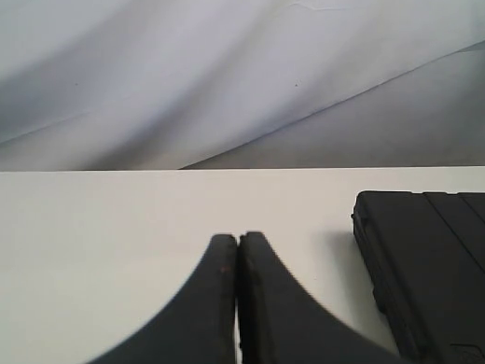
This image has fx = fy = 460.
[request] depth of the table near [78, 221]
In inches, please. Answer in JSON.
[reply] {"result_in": 22.4}
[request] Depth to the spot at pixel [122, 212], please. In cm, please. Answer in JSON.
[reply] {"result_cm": 58.8}
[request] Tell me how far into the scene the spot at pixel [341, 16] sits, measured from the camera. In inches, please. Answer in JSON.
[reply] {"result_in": 34.5}
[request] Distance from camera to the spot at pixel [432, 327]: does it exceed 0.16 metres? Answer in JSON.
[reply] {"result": true}
